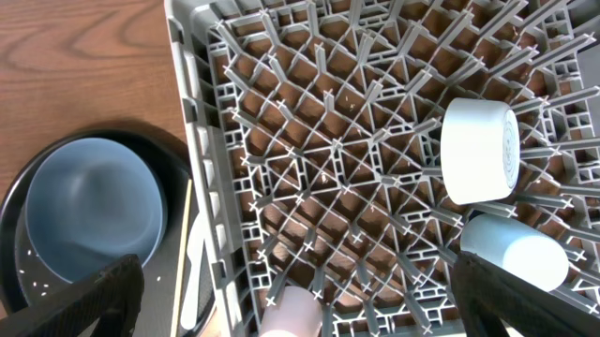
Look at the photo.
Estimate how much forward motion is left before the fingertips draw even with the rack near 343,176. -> around 11.3 inches
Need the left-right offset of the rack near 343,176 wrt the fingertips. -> right by 2.3 inches
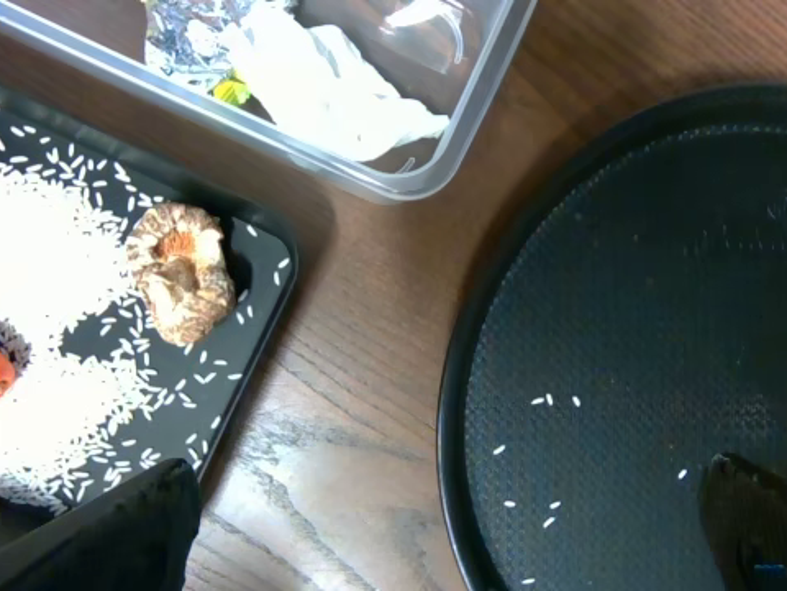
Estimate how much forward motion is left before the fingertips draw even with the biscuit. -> around 5.8 inches
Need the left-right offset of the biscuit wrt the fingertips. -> left by 4.8 inches
